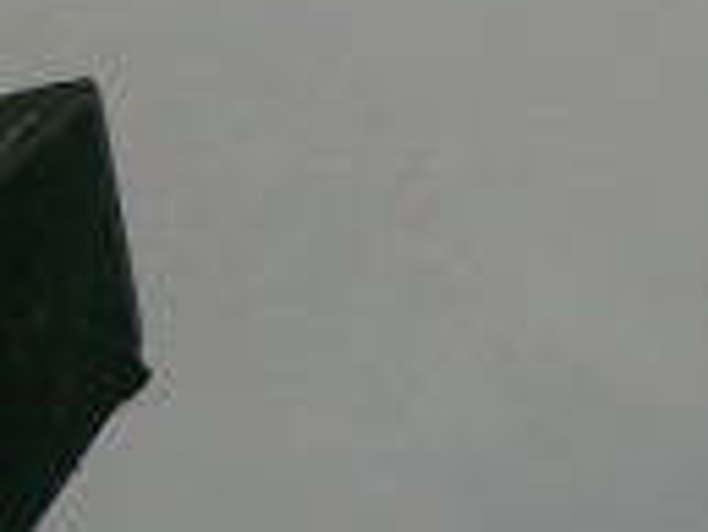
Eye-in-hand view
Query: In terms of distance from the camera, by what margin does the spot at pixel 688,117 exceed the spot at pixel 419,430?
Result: 36 mm
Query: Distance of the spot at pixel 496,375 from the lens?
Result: 193 mm
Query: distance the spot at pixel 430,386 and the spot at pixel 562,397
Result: 22 mm
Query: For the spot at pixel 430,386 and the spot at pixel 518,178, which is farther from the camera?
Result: The spot at pixel 518,178
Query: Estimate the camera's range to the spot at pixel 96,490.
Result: 201 mm
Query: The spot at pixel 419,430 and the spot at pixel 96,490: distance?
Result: 50 mm
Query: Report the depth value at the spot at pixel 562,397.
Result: 186 mm
